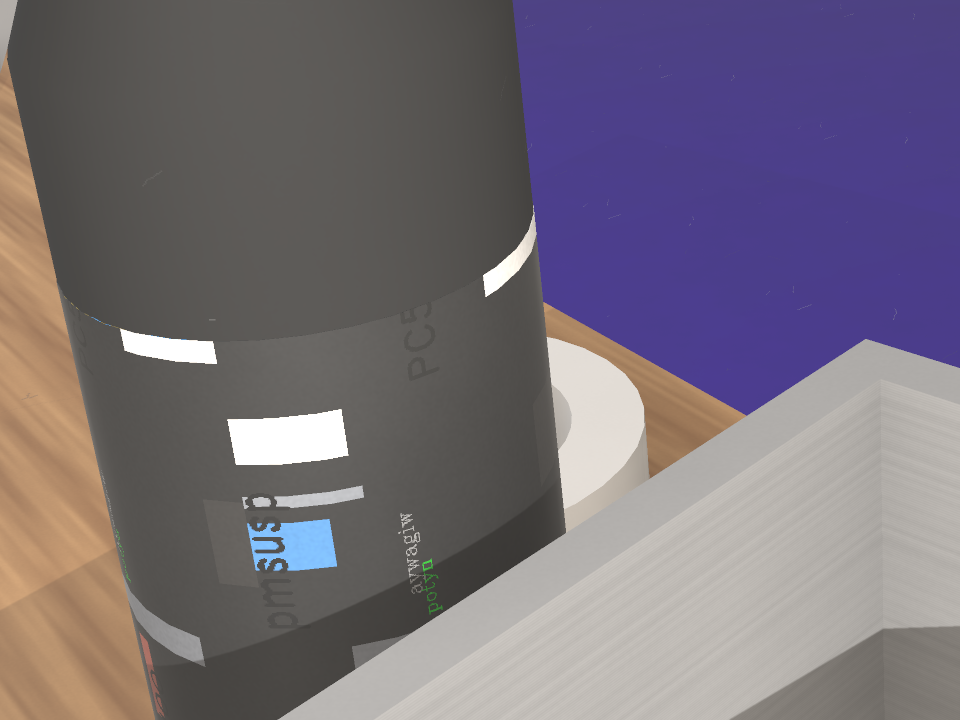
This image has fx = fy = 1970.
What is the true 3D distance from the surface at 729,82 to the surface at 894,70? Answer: 21 cm
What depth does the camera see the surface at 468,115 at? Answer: 28 cm
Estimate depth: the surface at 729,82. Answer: 251 cm
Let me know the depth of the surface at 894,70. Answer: 249 cm
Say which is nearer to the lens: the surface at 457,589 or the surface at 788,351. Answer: The surface at 457,589
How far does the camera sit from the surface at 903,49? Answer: 255 cm
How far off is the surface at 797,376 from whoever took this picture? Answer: 181 cm
